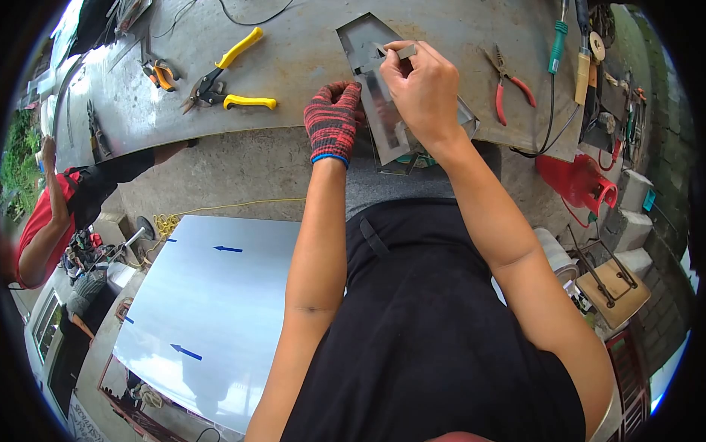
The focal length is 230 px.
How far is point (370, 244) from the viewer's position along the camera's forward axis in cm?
45.6

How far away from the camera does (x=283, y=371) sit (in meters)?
0.23

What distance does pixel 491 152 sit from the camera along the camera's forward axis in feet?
1.53

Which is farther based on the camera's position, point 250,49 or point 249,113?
point 249,113

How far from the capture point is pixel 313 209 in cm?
31.5

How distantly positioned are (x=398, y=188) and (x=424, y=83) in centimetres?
30.6

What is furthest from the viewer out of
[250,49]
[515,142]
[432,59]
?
[515,142]

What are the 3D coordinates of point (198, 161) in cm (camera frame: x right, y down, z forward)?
(-102.0, -39.1, 123.8)

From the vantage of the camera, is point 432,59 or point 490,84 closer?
point 432,59

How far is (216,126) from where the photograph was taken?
0.39 meters

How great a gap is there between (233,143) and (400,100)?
1233 millimetres

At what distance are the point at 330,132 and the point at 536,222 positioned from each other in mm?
1757

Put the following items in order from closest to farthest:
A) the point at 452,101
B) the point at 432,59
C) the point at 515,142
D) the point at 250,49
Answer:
1. the point at 432,59
2. the point at 452,101
3. the point at 250,49
4. the point at 515,142

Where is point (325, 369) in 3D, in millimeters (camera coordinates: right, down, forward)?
(-30, 159, 210)

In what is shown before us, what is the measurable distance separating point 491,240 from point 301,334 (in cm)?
29.4

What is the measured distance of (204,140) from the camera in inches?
45.73

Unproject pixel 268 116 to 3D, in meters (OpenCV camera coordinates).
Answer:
(-0.157, -0.195, 0.380)

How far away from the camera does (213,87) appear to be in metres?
0.34

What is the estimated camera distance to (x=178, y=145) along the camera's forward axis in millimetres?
1025

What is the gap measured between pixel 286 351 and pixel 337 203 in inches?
8.39

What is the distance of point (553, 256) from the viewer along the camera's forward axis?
1203 millimetres

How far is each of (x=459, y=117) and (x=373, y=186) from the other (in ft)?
0.78

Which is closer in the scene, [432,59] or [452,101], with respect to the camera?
[432,59]
